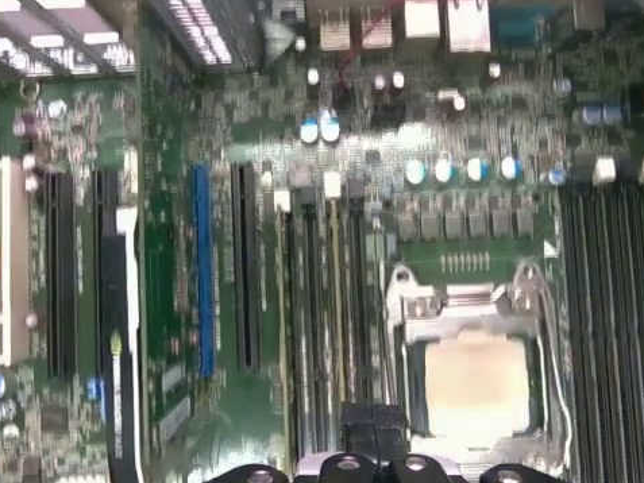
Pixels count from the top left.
Need depth of the processor socket seen at (474,383) from the camera. (in centimetres)
About 22.5 cm.
Need depth of the spot at (554,201) from the camera. (in centimetres)
About 23.4 cm.
Need depth of the spot at (247,99) from the camera. (in centimetres)
About 24.0 cm.
Need depth of the spot at (624,111) from the camera. (in centimetres)
About 23.5 cm.
Need depth of the spot at (92,416) from the camera. (in centimetres)
About 23.7 cm.
Need depth of the spot at (338,101) from the camera. (in centimetres)
About 23.7 cm.
If I'm looking through this camera, how far away is the spot at (114,132) (centimetres)?
About 24.1 cm.
What's the depth to the spot at (254,194) (centimetres)?
About 23.6 cm.
